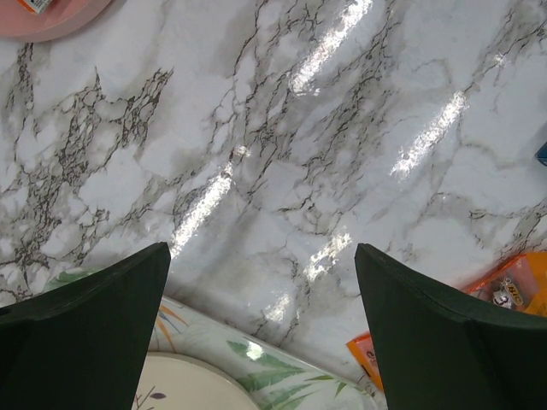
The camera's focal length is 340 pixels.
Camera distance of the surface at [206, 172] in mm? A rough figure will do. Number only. 263
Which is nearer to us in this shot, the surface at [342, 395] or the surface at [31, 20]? surface at [31, 20]
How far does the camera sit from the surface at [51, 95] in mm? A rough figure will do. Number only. 254
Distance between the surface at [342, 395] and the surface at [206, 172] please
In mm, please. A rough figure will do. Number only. 228
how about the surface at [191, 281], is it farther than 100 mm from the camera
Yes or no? yes
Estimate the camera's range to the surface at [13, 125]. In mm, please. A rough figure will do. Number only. 258
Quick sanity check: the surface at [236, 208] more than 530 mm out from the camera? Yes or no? no
